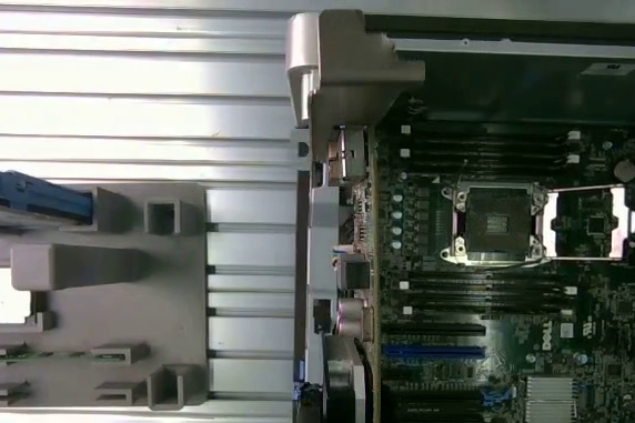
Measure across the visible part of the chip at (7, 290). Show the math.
Physical size ≈ 5.0 cm
Endpoints: (7, 268), (7, 323)
Size in pixels = 323 - 268 = 55 px
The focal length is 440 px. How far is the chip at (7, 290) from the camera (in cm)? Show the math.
Distance = focal length * physical size / size in pixels = 440 * 5.0 / 55 = 40.0 cm
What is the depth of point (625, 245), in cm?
34.5
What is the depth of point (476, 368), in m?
0.395
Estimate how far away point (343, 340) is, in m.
0.140
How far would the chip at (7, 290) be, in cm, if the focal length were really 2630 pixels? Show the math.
Distance = focal length * physical size / size in pixels = 2630 * 5.0 / 55 = 239.1 cm
